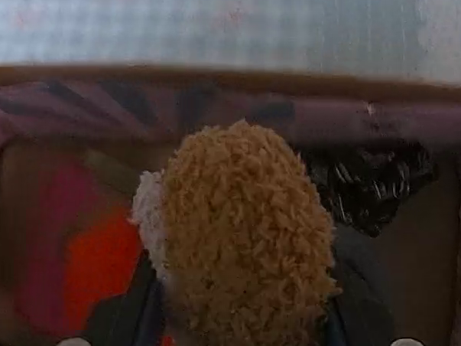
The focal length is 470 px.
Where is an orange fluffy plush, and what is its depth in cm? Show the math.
Pixel: (244, 219)
Opposite edges: (169, 265), (331, 256)
Apparent size = √((331 − 169)² + (265 − 256)²) = 162 px
Real size ≈ 3.5 cm
Distance = focal length × real size ÷ apparent size = 470 × 3.5 ÷ 162 = 10.2 cm
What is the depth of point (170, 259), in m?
0.10
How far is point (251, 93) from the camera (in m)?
0.19
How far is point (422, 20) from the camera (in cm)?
27.2
